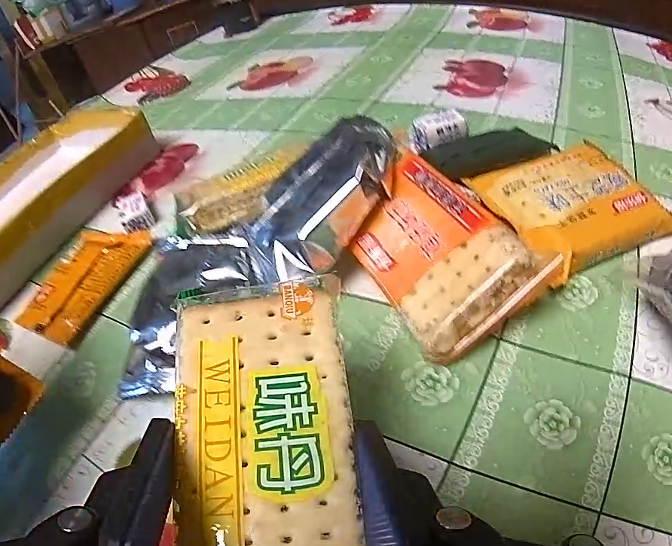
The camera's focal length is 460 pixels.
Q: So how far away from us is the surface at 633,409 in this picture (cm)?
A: 15.1 cm.
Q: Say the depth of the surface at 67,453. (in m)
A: 0.176 m.
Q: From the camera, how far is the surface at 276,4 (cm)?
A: 127.3 cm.
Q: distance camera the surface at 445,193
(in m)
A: 0.196 m.
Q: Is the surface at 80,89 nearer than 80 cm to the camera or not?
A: No.
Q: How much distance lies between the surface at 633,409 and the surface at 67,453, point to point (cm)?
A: 24.7 cm.
